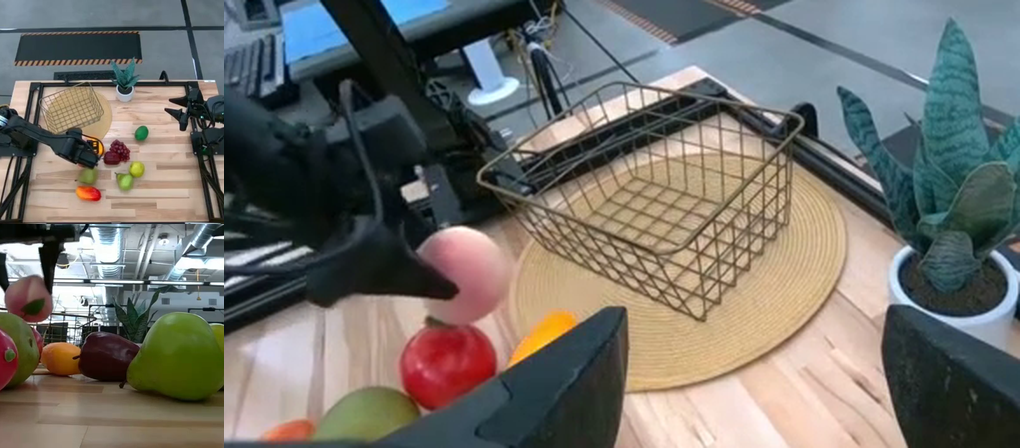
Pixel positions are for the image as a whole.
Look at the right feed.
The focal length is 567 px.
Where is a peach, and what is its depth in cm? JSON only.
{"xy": [462, 274], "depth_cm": 44.3}
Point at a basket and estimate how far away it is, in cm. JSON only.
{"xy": [663, 195], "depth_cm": 72.5}
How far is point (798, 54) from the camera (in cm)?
305.7
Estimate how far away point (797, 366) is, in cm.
49.3
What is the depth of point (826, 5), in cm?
349.5
